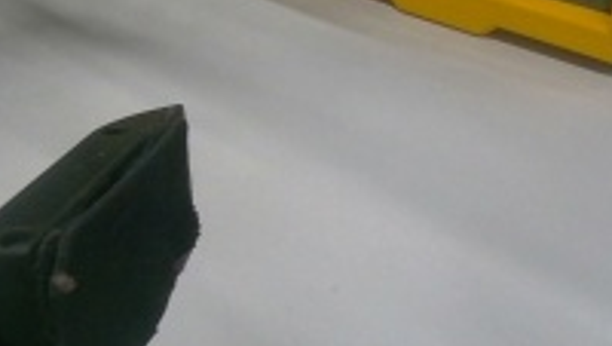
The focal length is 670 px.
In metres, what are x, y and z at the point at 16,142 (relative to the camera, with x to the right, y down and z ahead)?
(-0.113, -0.013, 0.281)

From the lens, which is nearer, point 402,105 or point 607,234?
point 607,234

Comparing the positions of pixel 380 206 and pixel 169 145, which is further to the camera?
pixel 380 206

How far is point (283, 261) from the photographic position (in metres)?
0.23

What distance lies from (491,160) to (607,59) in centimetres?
8.4

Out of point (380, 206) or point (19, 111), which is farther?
point (19, 111)

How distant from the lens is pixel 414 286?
21.2cm

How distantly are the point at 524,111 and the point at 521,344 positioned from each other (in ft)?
0.38

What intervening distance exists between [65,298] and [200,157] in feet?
0.65

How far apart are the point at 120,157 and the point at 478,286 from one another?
153 mm

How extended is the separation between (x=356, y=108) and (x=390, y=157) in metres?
0.04

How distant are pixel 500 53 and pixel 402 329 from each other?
163 mm

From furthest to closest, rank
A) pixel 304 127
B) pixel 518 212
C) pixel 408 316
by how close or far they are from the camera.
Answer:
pixel 304 127 > pixel 518 212 > pixel 408 316

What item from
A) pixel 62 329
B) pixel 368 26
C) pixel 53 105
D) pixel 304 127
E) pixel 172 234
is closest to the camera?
pixel 62 329

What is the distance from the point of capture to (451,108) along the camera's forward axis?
280 mm

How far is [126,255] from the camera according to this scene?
8.2cm

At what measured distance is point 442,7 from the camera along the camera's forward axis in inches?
12.79

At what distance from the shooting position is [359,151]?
0.26 metres

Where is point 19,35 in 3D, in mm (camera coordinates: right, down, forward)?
(-140, -69, 346)

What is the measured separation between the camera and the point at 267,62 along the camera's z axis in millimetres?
314

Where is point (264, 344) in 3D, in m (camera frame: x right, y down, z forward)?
(-0.011, 0.049, 0.202)

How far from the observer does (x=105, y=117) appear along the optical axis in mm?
291

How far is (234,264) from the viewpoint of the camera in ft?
0.74
